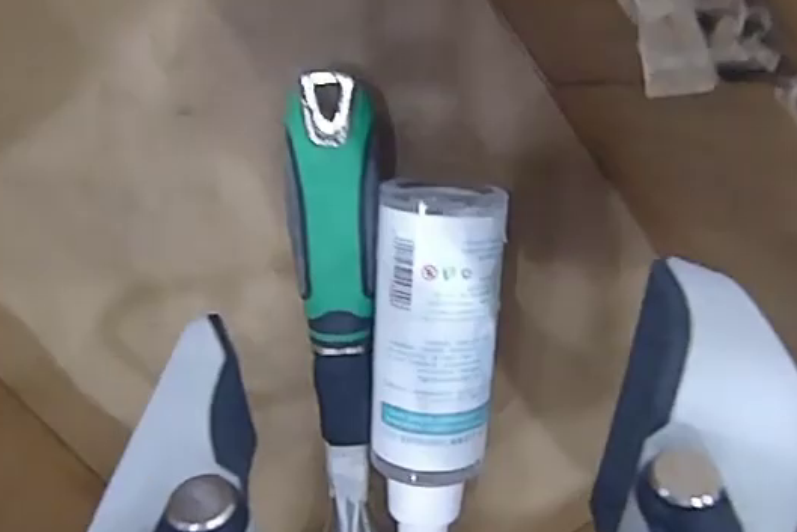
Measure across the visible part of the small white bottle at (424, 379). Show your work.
Physical size ≈ 3.5 cm
Edges: (373, 376), (490, 384)
Apparent size = √((490 − 373)² + (384 − 376)²) = 117 px
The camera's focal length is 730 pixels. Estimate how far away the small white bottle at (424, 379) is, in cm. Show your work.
Distance from the camera = focal length × physical size ÷ apparent size = 730 × 3.5 ÷ 117 = 21.8 cm
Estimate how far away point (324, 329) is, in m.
0.231
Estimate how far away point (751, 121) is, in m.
0.109
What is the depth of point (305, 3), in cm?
22.9
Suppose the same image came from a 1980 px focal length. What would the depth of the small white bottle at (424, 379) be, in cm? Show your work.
Distance from the camera = focal length × physical size ÷ apparent size = 1980 × 3.5 ÷ 117 = 59.2 cm
